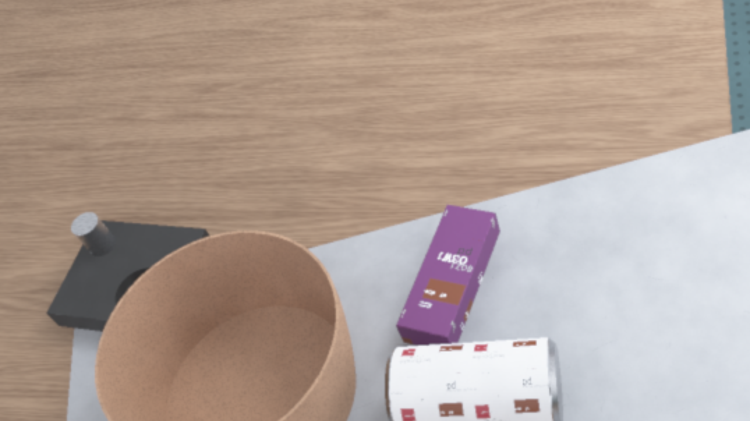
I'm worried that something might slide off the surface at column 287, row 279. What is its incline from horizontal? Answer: 81 degrees.
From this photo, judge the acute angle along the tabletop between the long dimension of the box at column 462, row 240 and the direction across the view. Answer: 67 degrees.
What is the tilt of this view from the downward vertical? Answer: 40 degrees.
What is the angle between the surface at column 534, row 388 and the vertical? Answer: 60 degrees.
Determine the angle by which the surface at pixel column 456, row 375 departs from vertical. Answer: 80 degrees.
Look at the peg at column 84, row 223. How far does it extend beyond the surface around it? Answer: 3.4 cm.
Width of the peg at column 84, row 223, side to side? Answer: 2.6 cm.
